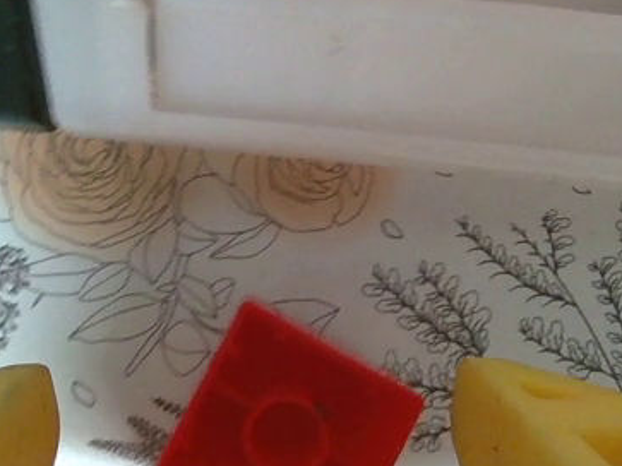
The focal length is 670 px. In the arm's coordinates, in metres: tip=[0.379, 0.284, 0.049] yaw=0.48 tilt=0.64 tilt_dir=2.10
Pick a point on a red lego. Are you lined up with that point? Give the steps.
Red lego: pixel (290, 437)
Going straight down, the gripper lands at: (258, 380)
Gap right in the picture ≈ 0.005 m
Gap up in the picture ≈ -0.009 m
Picture right, in the arm's axes = (cos(yaw), sin(yaw)) = (cos(0.48), sin(0.48)) = (0.887, 0.462)
Picture up, in the arm's axes = (-sin(yaw), cos(yaw)) = (-0.462, 0.887)
Move = gap right × picture right + gap up × picture up = 0.005 × (0.887, 0.462) + (-0.009) × (-0.462, 0.887) = (0.009, -0.006) m
Goal = tip + move = (0.379, 0.284) + (0.009, -0.006) = (0.388, 0.278) m
Length of the move = √(0.009² + (-0.006)²) = 0.011 m
Lined up (within 0.02 m)? 0.011 < 0.02, so yes
